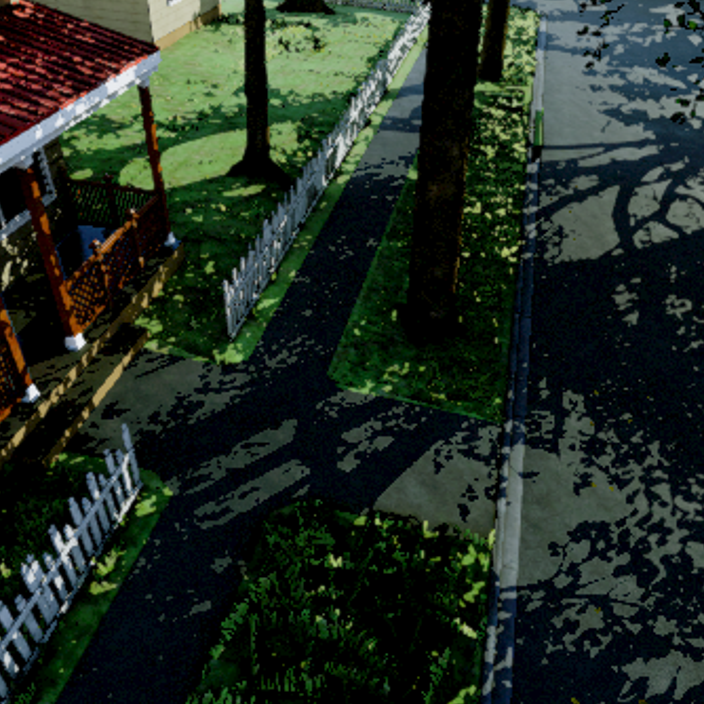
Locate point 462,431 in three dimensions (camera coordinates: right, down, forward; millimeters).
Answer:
(1606, 1189, 9648)

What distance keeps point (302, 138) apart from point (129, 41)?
7633 mm

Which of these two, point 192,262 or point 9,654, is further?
point 192,262

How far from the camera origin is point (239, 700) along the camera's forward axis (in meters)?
6.12

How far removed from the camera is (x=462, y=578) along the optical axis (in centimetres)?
763

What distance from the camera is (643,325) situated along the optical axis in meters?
12.1

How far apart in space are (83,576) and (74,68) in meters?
6.51

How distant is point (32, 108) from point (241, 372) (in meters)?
4.23

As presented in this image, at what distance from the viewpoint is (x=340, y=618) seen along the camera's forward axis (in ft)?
23.1

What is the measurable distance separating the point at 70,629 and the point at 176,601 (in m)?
1.08

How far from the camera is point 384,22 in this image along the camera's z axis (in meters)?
28.4

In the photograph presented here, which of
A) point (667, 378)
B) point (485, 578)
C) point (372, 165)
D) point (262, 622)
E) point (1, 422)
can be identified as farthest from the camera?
point (372, 165)

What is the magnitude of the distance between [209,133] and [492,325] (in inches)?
381

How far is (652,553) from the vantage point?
8.04 m

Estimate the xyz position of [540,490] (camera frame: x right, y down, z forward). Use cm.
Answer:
(254, 189, 884)

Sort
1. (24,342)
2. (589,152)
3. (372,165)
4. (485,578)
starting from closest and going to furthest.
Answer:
(485,578), (24,342), (372,165), (589,152)

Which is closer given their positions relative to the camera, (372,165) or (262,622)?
(262,622)

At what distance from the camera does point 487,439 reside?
9.56 meters

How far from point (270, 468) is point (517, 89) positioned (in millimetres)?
18328

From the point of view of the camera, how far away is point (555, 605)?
7380mm

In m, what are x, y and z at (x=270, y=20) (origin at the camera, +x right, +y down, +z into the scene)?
(-3.04, -12.34, 27.51)

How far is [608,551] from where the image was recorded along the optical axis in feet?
26.4

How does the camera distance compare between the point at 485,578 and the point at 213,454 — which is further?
the point at 213,454
